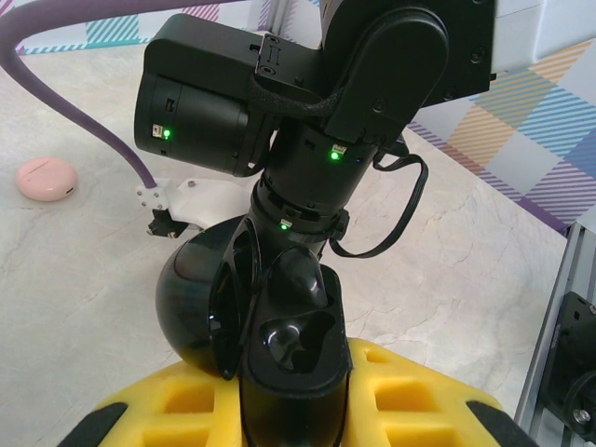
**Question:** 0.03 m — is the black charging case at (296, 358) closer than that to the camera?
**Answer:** no

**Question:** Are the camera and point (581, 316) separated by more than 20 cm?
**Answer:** yes

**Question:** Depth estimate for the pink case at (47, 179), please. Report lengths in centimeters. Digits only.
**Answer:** 33.8

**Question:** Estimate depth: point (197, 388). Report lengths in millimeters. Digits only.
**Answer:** 66

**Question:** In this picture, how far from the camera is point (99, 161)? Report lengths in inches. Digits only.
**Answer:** 15.7

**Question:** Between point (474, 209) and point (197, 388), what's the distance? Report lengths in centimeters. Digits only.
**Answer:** 58.1

